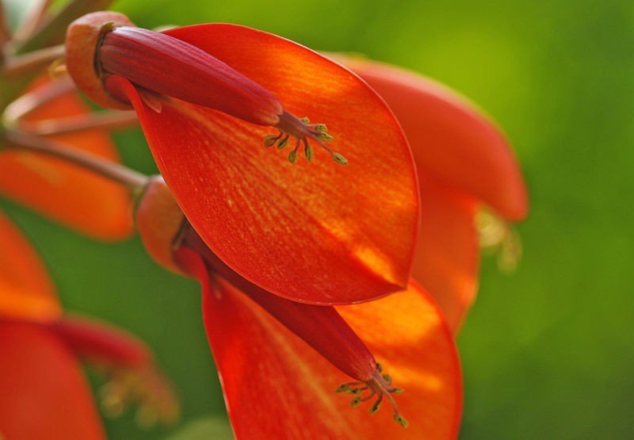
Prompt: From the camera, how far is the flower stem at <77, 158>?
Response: approx. 18cm

